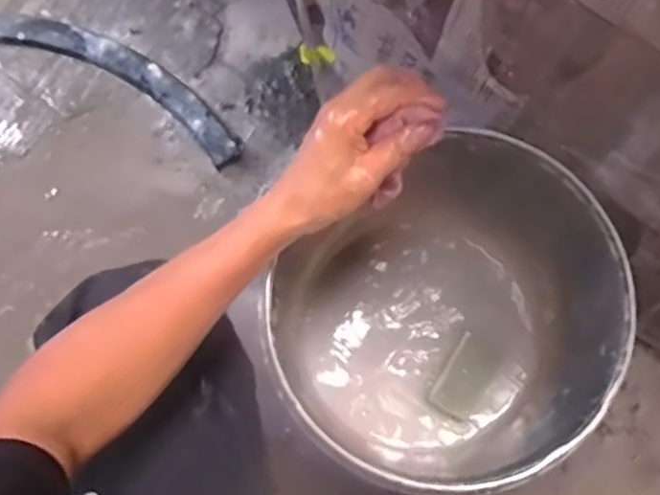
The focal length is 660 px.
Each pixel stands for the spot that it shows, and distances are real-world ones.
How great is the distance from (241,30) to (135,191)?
0.29 meters

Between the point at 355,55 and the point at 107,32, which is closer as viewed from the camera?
the point at 355,55

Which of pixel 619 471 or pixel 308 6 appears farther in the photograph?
pixel 619 471

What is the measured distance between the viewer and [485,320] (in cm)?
75.8

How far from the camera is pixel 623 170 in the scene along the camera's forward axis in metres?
0.54

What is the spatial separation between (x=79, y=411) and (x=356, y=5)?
40.4 centimetres

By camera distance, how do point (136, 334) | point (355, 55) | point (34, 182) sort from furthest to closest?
point (34, 182)
point (355, 55)
point (136, 334)

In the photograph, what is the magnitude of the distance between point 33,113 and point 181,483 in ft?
2.08

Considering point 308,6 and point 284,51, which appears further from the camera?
point 284,51

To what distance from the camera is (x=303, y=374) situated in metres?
0.76

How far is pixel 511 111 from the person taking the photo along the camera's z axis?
56.0 cm

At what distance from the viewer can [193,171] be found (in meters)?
0.95

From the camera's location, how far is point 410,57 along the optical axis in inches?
23.47

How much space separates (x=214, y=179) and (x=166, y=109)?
12.8 centimetres

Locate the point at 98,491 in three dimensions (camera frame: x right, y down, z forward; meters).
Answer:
(-0.202, 0.213, 0.575)

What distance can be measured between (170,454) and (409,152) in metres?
0.34

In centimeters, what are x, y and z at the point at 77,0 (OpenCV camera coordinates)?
(-38.8, -37.9, 101.2)

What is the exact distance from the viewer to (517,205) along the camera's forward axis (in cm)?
67.1

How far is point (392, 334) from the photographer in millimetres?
776

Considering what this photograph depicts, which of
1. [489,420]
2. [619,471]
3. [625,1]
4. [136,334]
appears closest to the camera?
[625,1]

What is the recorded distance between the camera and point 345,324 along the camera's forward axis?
789 millimetres

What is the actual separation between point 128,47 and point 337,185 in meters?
0.63

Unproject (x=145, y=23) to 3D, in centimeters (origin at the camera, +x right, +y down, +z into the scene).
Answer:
(-28.1, -34.1, 100.3)
